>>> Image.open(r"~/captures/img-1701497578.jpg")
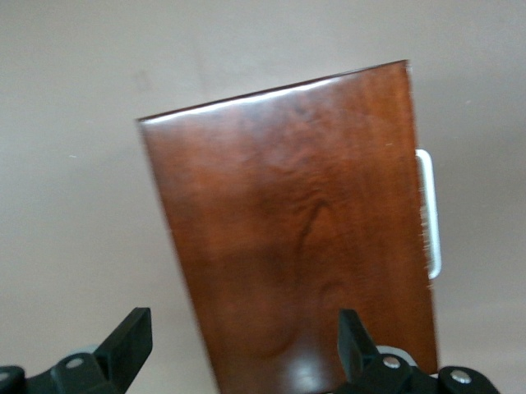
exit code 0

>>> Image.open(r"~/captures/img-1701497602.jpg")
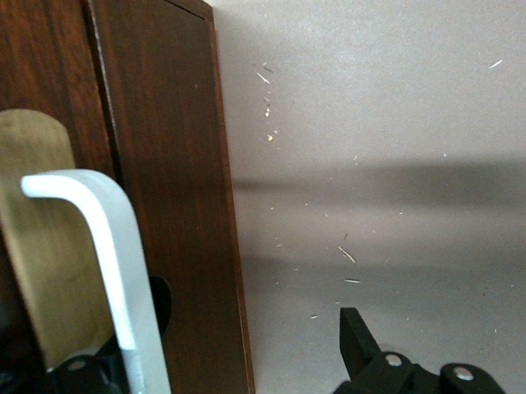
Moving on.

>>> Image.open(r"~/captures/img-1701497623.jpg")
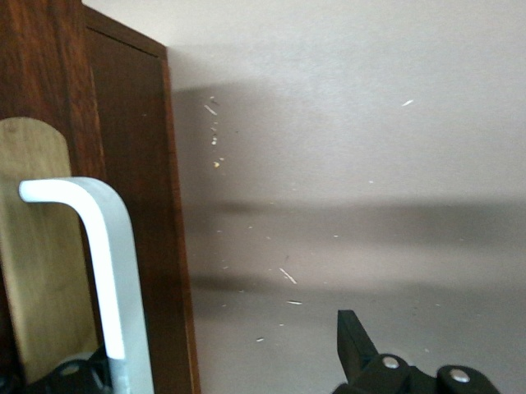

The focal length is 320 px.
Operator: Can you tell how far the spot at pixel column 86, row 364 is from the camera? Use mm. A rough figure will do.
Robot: 106
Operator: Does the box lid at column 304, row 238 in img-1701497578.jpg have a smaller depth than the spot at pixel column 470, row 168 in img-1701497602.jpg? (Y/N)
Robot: N
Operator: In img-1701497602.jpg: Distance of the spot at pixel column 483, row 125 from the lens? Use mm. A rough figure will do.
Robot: 189
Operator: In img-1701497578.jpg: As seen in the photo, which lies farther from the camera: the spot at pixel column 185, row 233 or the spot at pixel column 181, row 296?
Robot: spot at pixel column 181, row 296
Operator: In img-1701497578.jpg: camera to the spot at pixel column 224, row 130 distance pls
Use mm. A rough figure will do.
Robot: 300
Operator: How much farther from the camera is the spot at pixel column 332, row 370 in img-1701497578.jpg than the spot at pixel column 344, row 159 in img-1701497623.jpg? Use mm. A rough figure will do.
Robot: 137
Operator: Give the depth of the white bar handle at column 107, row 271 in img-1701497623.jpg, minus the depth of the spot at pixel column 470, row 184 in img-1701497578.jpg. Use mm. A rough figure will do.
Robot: -421
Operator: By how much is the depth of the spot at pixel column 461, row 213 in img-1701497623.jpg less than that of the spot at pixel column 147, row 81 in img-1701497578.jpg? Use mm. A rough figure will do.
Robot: 282
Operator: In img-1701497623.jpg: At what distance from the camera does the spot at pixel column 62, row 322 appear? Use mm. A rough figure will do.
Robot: 118
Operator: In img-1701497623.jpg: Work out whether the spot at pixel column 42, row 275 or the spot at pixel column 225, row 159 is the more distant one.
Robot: spot at pixel column 225, row 159
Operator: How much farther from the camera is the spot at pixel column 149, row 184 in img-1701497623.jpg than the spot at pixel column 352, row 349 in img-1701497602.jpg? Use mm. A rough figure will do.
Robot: 100
